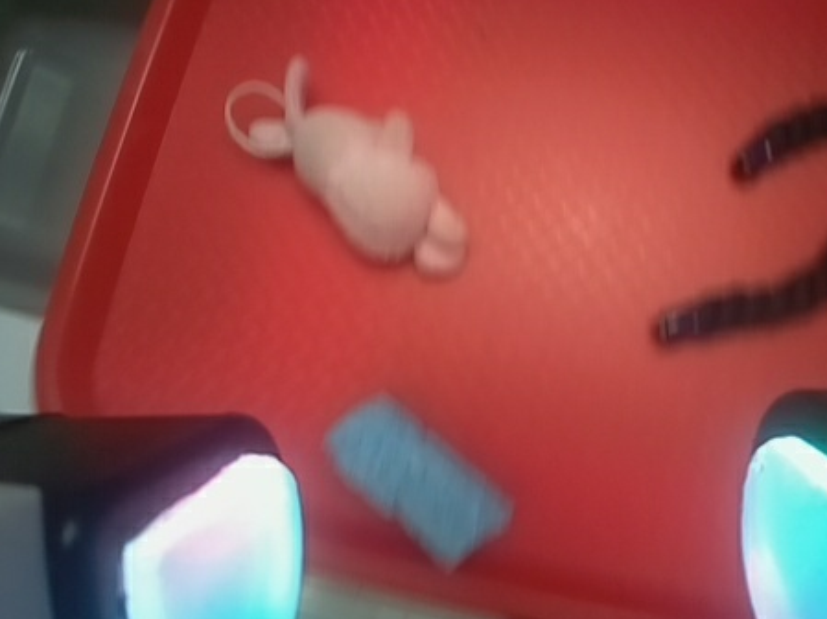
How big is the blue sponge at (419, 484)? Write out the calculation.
True size ≈ 6.9 cm
Edge pixels: (344, 420), (486, 541)
Apparent size = √((486 − 344)² + (541 − 420)²) = 187 px
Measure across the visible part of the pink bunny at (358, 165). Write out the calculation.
True size ≈ 4.5 cm
Edge pixels: (325, 203), (403, 115)
Apparent size = √((403 − 325)² + (203 − 115)²) = 118 px
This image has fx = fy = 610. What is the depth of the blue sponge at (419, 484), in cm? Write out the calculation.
Depth = focal length × true size ÷ apparent size = 610 × 6.9 ÷ 187 = 22.5 cm
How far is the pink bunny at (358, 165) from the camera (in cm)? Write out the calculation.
Depth = focal length × true size ÷ apparent size = 610 × 4.5 ÷ 118 = 23.3 cm
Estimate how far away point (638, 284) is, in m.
0.255
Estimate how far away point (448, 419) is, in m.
0.245
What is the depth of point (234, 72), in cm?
27.7
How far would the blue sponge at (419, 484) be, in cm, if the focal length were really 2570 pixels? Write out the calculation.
Depth = focal length × true size ÷ apparent size = 2570 × 6.9 ÷ 187 = 94.8 cm
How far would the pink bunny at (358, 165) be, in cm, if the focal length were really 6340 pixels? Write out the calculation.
Depth = focal length × true size ÷ apparent size = 6340 × 4.5 ÷ 118 = 241.8 cm
